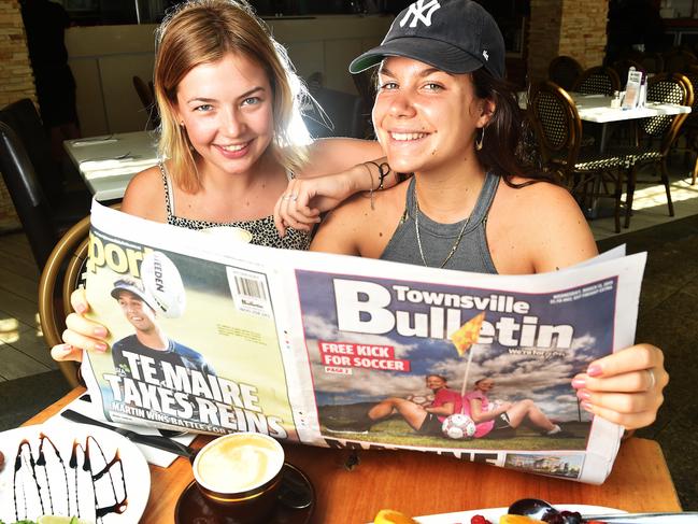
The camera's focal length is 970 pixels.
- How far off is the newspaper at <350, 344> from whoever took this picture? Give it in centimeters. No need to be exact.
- 87 cm
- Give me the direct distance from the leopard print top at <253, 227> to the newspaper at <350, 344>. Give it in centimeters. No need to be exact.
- 52 cm
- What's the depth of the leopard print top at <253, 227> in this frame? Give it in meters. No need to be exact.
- 1.36 m
